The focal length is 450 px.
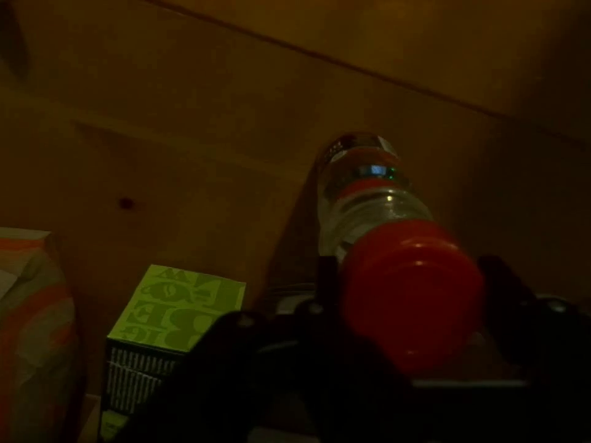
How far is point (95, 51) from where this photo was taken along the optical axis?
269 millimetres

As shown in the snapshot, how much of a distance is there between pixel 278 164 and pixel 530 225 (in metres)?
0.180

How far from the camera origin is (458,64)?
264mm

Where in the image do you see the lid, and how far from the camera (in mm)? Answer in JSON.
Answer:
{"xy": [413, 295], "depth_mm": 149}

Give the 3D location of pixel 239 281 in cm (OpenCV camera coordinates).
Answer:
(-4.0, 4.3, 32.9)

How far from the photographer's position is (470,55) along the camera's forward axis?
0.262 m

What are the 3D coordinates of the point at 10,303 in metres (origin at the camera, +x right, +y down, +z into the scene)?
(-0.162, 0.047, 0.271)

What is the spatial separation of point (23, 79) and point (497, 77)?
11.04 inches

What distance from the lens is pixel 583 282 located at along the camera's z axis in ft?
1.064

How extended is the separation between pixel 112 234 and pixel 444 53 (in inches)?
9.60

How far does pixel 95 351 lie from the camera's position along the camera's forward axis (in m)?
0.359

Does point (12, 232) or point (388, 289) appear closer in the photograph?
point (388, 289)

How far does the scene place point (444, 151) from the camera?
28.6cm

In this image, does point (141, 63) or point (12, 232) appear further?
point (12, 232)

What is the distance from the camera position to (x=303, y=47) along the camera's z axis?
26.3 cm

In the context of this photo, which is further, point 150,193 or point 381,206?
point 150,193

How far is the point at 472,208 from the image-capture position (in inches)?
11.88

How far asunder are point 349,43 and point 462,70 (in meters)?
0.069
